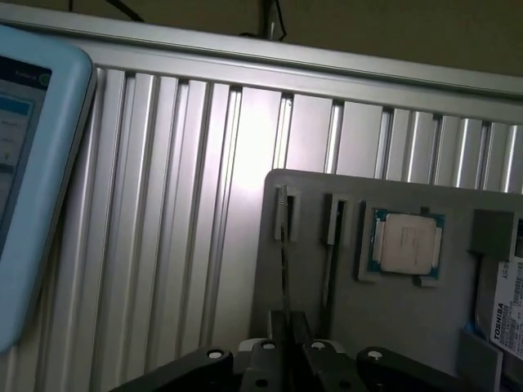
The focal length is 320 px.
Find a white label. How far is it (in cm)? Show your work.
Pixel: (508, 314)
Edges: (505, 262), (505, 349)
Span in pixels = 349 − 262 = 87 px
Real span ≈ 5.7 cm
Depth = focal length × real span / span in pixels = 320 × 5.7 / 87 = 21.0 cm
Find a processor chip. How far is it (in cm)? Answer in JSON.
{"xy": [406, 244], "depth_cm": 23.1}
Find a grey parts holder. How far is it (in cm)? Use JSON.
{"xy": [408, 327], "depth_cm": 24.6}
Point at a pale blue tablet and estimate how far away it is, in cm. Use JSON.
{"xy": [29, 164], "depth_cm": 20.6}
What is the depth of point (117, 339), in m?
0.243
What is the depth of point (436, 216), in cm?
23.5
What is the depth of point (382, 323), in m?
0.245
